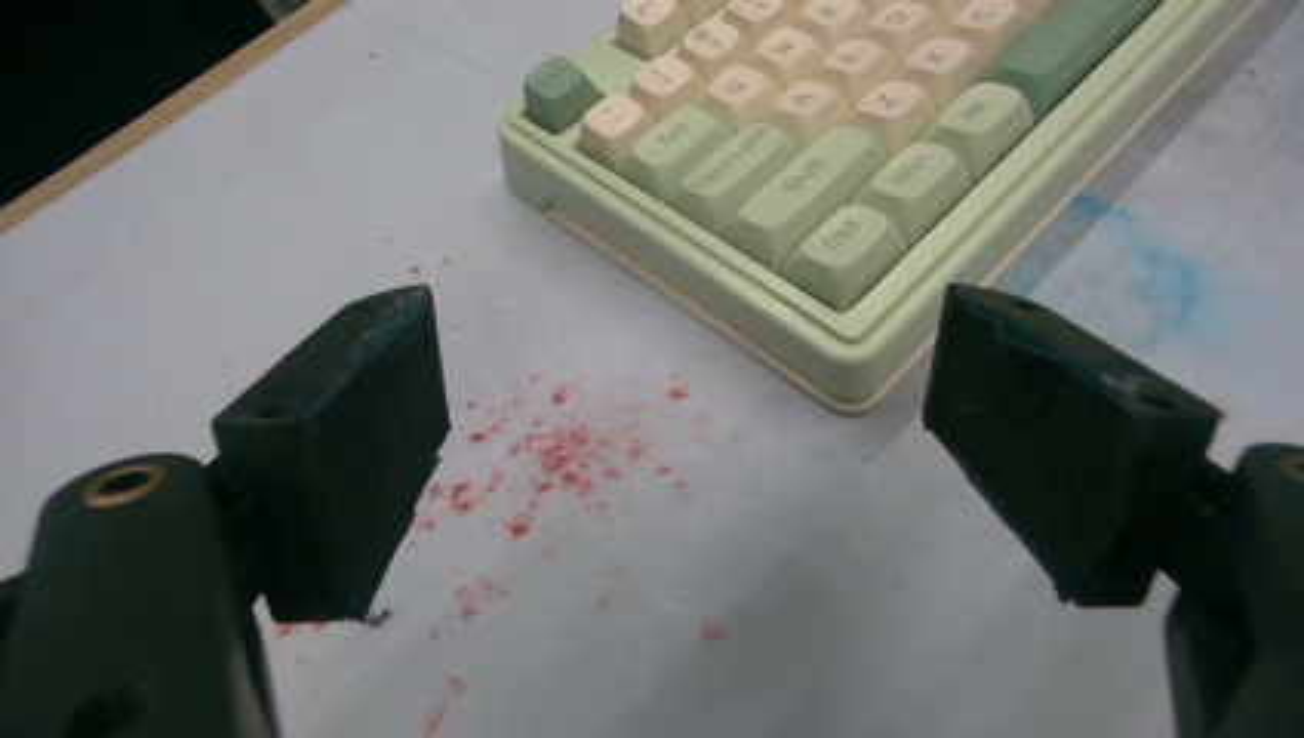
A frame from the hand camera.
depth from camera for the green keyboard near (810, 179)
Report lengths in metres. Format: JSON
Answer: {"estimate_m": 0.154}
